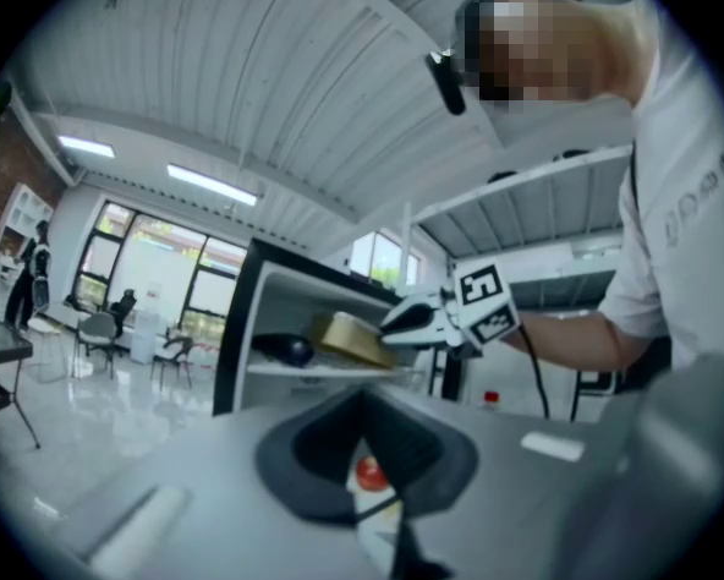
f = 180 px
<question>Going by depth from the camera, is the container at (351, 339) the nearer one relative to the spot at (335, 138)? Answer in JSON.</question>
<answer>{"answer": true}</answer>
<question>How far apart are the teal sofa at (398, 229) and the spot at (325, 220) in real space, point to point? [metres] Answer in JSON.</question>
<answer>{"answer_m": null}</answer>
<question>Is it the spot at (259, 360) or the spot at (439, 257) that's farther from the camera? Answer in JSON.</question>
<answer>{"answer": "spot at (439, 257)"}</answer>
